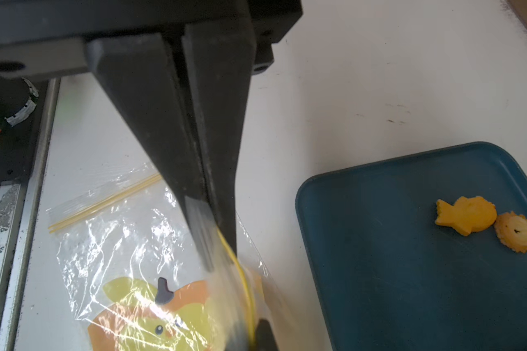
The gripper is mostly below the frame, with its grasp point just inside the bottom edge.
Q1. Approach-axis distance from fingertips to the blue tray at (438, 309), please. [metres]
A1. 0.124m.

Q2. For alignment with the fish cookie at (470, 214), is a left correction of the hand required? (Y/N)
A2. N.

Q3. The blue tray is to the right of the end effector, true? (Y/N)
A3. Y.

Q4. what's the forward distance to the fish cookie at (470, 214) from the fingertips along the tool axis
[metres]
A4. 0.184m.

